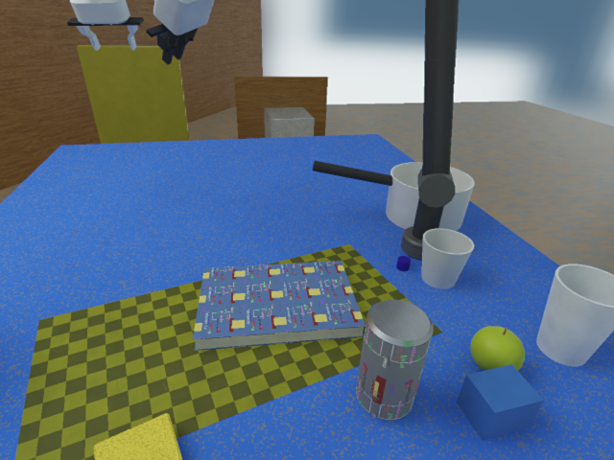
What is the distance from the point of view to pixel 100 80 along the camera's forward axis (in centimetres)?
193.3

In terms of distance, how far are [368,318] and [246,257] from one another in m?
0.345

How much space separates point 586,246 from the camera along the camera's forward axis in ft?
6.598

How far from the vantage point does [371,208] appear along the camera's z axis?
862 mm

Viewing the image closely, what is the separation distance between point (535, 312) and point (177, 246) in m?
0.610

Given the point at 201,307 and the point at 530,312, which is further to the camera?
the point at 530,312

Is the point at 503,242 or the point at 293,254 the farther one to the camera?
the point at 503,242

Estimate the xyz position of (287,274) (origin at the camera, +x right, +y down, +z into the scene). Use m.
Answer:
(-0.032, 0.071, 0.600)

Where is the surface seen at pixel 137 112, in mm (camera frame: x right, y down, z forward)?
(-926, -643, 2050)

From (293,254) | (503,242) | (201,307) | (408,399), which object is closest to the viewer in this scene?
(408,399)

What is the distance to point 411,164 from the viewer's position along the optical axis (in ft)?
2.817

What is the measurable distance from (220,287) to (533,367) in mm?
442

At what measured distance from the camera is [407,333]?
361mm

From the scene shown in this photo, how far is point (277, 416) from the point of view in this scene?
41.3cm

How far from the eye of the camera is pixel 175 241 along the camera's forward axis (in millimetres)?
714

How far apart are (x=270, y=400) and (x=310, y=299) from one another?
16.0 cm

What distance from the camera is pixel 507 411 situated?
1.238 ft
